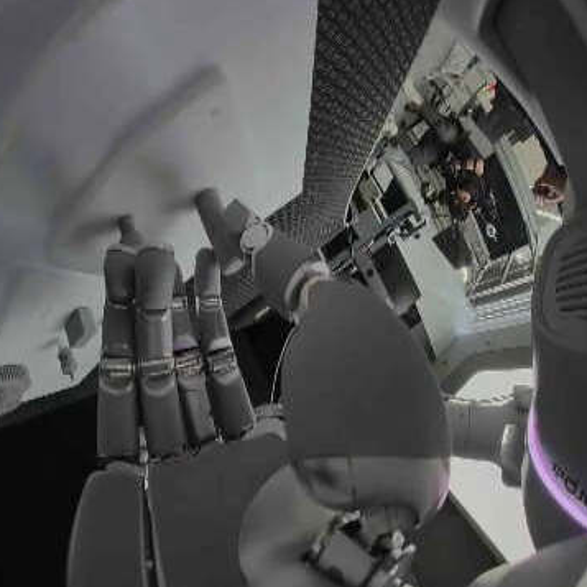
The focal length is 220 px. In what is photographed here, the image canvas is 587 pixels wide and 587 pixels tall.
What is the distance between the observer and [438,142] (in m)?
1.929

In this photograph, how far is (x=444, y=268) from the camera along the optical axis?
9.158 feet

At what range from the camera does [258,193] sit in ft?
0.580

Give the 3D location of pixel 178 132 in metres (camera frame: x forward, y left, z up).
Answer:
(0.079, 0.049, 0.058)

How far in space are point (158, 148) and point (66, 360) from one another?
0.532 feet

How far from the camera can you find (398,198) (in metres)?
1.288

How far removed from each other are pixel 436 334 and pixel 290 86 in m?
3.748

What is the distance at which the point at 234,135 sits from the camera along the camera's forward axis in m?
0.106

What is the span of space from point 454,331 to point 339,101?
378.9cm

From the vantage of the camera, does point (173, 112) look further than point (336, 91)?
No

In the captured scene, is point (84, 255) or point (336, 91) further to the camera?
point (336, 91)

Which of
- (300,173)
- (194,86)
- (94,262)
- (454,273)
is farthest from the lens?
(454,273)

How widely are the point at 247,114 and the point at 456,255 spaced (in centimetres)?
316.6

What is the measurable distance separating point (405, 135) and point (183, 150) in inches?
104.35

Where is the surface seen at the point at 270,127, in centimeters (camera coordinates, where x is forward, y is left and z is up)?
(12.1, 1.2, 8.2)

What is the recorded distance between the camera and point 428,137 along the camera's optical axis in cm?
196.1

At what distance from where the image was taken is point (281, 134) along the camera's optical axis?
0.133 metres

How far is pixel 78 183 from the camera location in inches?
2.30

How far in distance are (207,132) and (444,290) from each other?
3.582 metres

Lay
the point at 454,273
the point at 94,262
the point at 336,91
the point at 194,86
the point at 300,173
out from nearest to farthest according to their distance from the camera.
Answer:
1. the point at 194,86
2. the point at 94,262
3. the point at 336,91
4. the point at 300,173
5. the point at 454,273

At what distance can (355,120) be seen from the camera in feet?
0.587

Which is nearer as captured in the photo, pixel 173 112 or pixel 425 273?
pixel 173 112

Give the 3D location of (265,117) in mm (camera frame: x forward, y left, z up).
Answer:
(111, 14, 81)
